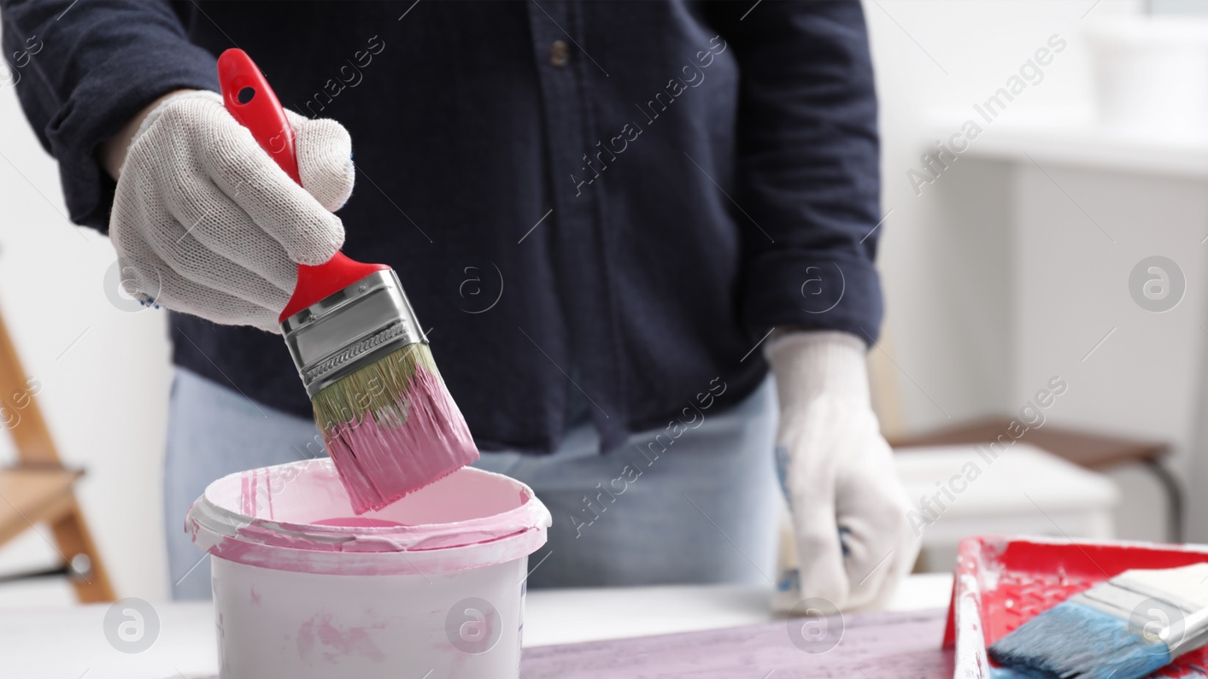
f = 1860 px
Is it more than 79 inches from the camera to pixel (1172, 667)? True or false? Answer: False
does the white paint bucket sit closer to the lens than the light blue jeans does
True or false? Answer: True
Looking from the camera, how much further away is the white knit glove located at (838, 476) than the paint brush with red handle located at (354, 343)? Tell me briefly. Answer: About 13.5 inches.
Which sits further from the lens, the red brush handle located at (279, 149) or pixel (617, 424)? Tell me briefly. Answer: Farther: pixel (617, 424)
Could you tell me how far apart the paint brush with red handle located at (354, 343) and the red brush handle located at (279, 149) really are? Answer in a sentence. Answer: That's roughly 4.1 inches.
